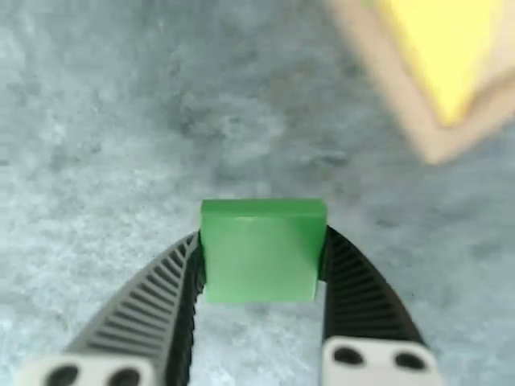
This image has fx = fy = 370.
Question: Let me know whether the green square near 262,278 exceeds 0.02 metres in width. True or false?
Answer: true

